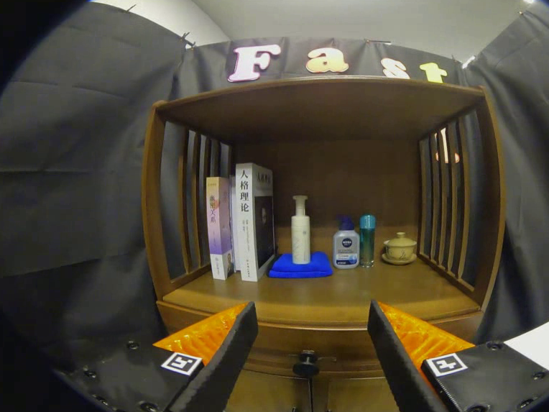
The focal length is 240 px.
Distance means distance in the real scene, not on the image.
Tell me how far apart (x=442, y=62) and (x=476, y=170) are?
0.956m

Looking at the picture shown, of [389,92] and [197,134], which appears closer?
[389,92]

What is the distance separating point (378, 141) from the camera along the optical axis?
563mm

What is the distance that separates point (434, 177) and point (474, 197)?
25.80 inches

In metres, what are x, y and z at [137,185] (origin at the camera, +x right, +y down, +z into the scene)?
(-0.586, -0.103, 0.872)

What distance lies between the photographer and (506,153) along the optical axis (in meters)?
0.646

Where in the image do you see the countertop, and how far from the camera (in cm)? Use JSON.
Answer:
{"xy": [320, 297], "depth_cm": 36.5}

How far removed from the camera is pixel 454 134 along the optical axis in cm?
34.9

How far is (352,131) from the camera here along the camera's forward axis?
0.507 meters

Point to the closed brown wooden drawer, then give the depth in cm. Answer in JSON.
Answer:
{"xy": [313, 351], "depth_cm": 27.5}

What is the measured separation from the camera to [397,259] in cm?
48.0

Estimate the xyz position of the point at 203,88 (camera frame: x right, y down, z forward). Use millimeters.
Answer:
(-411, -711, 1079)

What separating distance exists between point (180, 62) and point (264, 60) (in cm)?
52.3

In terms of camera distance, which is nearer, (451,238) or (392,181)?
(451,238)

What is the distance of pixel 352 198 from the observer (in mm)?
592

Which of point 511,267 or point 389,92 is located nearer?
point 389,92

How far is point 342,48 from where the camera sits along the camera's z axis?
3.478ft

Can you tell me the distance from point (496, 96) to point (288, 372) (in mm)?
1565

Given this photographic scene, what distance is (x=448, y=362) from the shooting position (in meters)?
0.049
